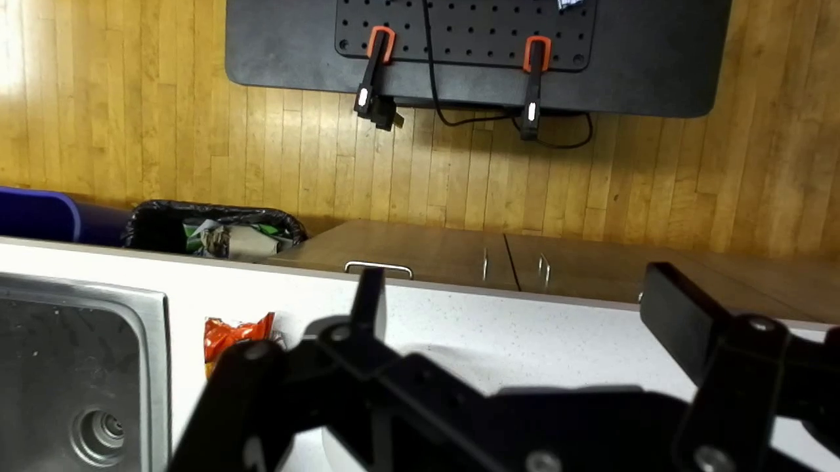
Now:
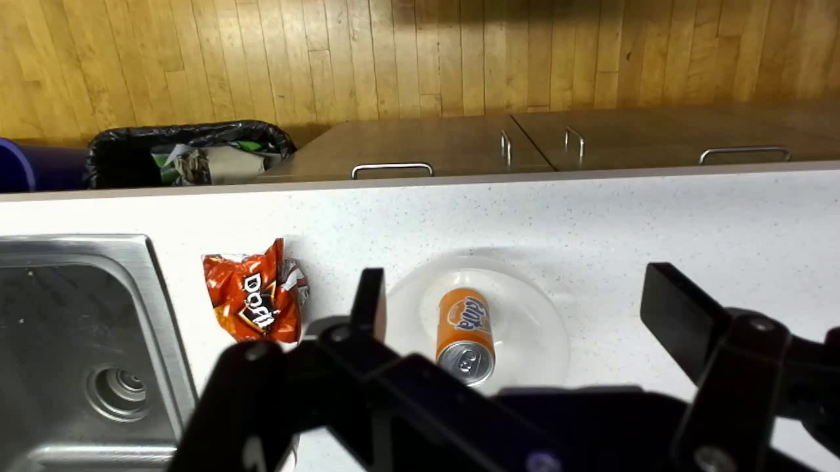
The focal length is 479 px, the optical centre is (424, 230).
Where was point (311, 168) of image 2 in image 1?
[315, 256]
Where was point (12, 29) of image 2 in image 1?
[94, 105]
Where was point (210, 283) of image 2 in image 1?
[207, 342]
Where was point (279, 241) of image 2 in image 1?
[271, 314]
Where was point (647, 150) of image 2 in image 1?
[604, 283]
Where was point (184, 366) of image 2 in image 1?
[166, 414]
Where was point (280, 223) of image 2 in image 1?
[275, 300]
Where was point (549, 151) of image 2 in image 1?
[522, 272]
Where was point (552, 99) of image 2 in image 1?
[545, 226]
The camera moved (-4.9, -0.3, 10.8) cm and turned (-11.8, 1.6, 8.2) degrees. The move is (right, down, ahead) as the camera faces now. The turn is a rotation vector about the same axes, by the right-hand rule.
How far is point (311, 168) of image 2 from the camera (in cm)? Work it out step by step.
Same point in image 1: (315, 256)
Lens distortion: small
Without the rotation = (315, 256) rotated by (11.8, -1.6, -8.2) degrees = (298, 174)
Parallax in x = 298 - 311 = -13 px
Pixels from centre = 298 - 424 = -126 px
Depth = (focal length · move right - pixels from centre · move ahead) / parallax = (479 · (-4.9) - (-126) · 10.8) / (-13) = (-2347.1 - (-1360.8)) / (-13) = -986.3 / (-13) = 75.9 cm
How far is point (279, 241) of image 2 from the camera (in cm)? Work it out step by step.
Same point in image 1: (271, 314)
Lens distortion: small
Without the rotation = (271, 314) rotated by (11.8, -1.6, -8.2) degrees = (266, 237)
Parallax in x = 266 - 279 = -13 px
Pixels from centre = 266 - 424 = -158 px
Depth = (focal length · move right - pixels from centre · move ahead) / parallax = (479 · (-4.9) - (-158) · 10.8) / (-13) = (-2347.1 - (-1706.4)) / (-13) = -640.7 / (-13) = 49.3 cm
